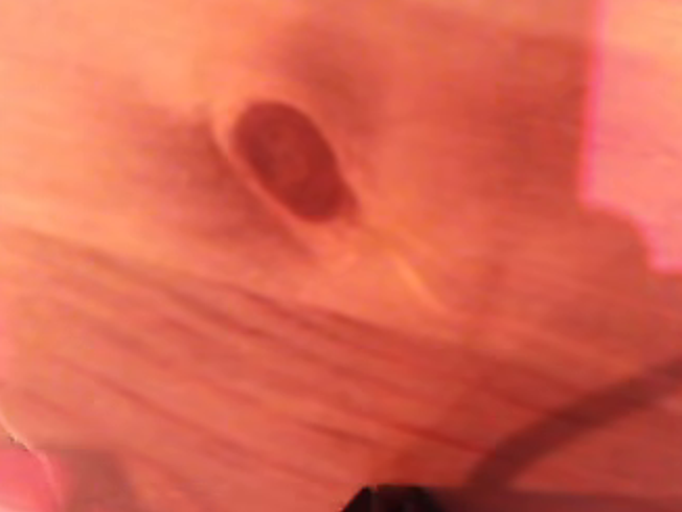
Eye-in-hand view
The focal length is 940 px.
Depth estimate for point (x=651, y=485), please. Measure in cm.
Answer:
Approximately 12.1cm.
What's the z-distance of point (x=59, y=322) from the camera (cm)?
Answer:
Estimated at 13.2cm.
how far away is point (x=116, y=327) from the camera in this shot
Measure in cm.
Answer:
Depth: 13.1cm.
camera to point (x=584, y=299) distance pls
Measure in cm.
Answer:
Around 11.5cm.
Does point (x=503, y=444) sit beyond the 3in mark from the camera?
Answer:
Yes
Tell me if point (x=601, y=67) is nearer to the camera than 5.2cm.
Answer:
No
